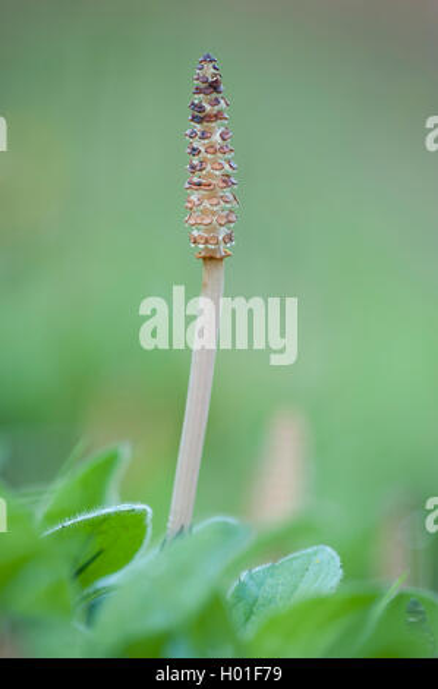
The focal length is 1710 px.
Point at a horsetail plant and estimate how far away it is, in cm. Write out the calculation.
Pixel: (211, 251)
Edge pixels: (185, 528), (216, 62)
Span in the image = sqrt((216 - 185)^2 + (528 - 62)^2) = 467 px
Actual span ≈ 7.1 cm
Distance from the camera = focal length * actual span / span in the image = 1710 * 7.1 / 467 = 26.0 cm
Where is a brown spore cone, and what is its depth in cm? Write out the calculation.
Pixel: (210, 166)
Edge pixels: (207, 53), (213, 257)
Span in the image = sqrt((213 - 207)^2 + (257 - 53)^2) = 204 px
Actual span ≈ 3.1 cm
Distance from the camera = focal length * actual span / span in the image = 1710 * 3.1 / 204 = 26.0 cm
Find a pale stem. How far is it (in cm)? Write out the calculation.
Pixel: (197, 408)
Edge pixels: (170, 537), (217, 258)
Span in the image = sqrt((217 - 170)^2 + (537 - 258)^2) = 283 px
Actual span ≈ 4.2 cm
Distance from the camera = focal length * actual span / span in the image = 1710 * 4.2 / 283 = 25.4 cm
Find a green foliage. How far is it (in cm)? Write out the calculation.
Pixel: (283, 584)
Edge pixels: (232, 609), (339, 559)
Span in the image = sqrt((339 - 232)^2 + (609 - 559)^2) = 118 px
Actual span ≈ 1.7 cm
Distance from the camera = focal length * actual span / span in the image = 1710 * 1.7 / 118 = 24.6 cm
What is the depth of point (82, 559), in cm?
24.2
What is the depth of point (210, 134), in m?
0.258
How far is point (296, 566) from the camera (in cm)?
24.8
